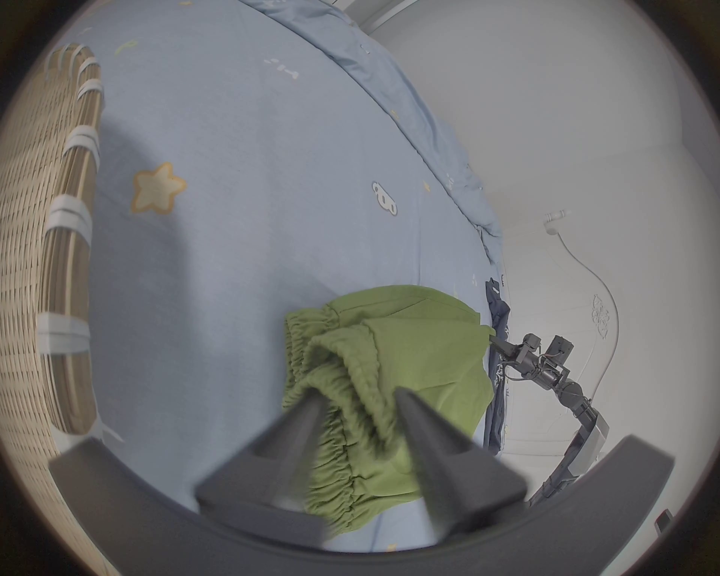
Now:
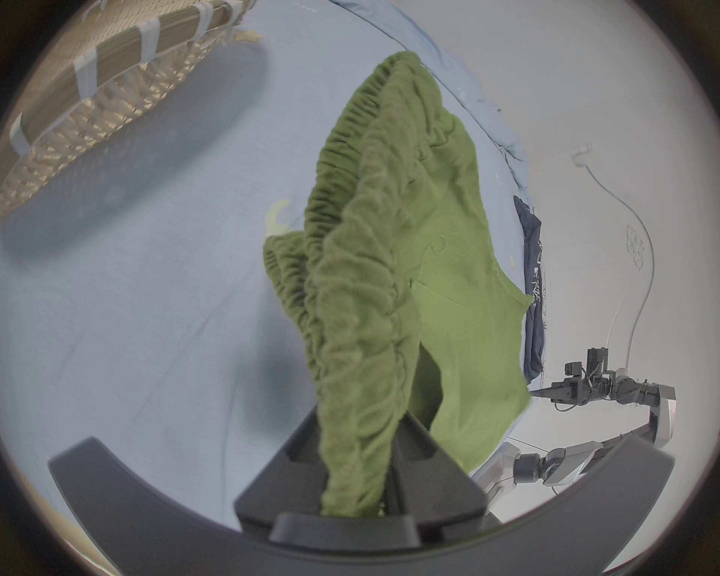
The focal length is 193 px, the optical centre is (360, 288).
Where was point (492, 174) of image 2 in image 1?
[469, 280]
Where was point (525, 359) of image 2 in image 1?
[484, 444]
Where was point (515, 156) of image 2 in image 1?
[491, 233]
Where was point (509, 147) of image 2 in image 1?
[486, 226]
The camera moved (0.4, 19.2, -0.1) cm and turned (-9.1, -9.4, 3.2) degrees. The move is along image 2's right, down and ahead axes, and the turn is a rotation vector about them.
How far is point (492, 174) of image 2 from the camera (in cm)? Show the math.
Match in image 1: (469, 280)
Lens distortion: too large to triangulate
Estimated depth ≈ 40.5 cm
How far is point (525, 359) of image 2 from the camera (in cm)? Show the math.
Match in image 1: (484, 444)
Lens distortion: too large to triangulate
Estimated depth ≈ 43.4 cm
